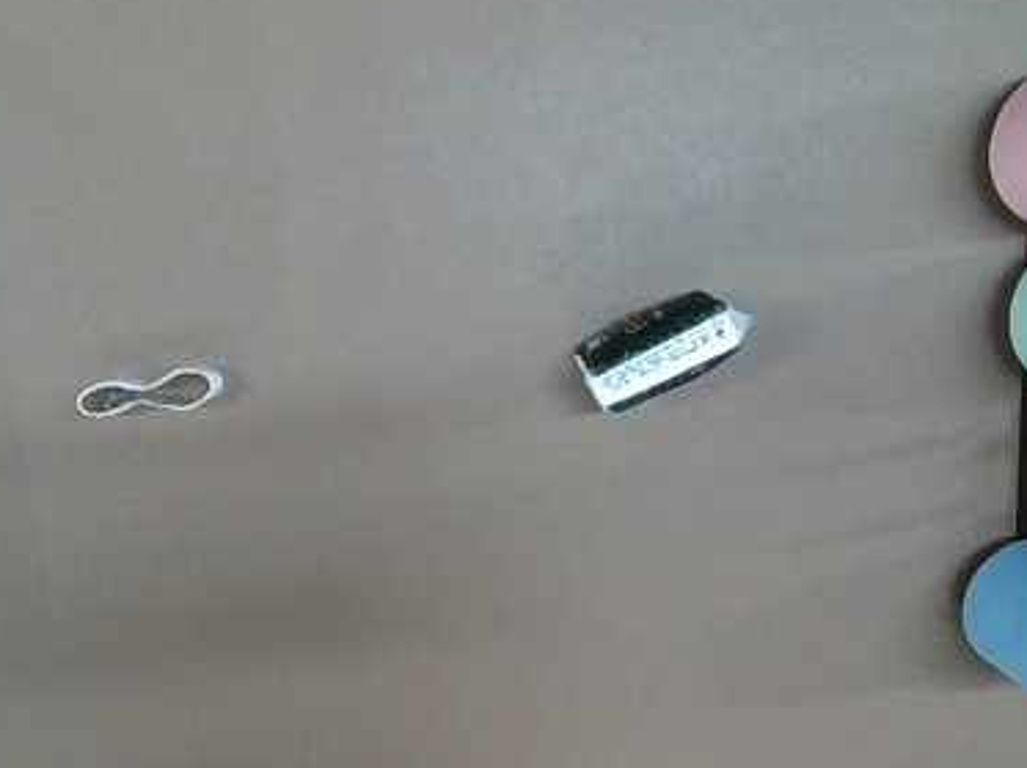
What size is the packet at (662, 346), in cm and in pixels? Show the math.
Physical span ≈ 8.2 cm
Edges: (585, 380), (742, 313)
Span in pixels = √((742 − 585)² + (380 − 313)²) = 171 px
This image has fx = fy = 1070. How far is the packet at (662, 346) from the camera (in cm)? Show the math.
Distance from the camera = focal length × physical span ÷ span in pixels = 1070 × 8.2 ÷ 171 = 51.3 cm
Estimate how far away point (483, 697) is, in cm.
60.9
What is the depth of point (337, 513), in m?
0.584
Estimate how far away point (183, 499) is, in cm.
58.4
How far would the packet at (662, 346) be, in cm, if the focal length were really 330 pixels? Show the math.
Distance from the camera = focal length × physical span ÷ span in pixels = 330 × 8.2 ÷ 171 = 15.8 cm
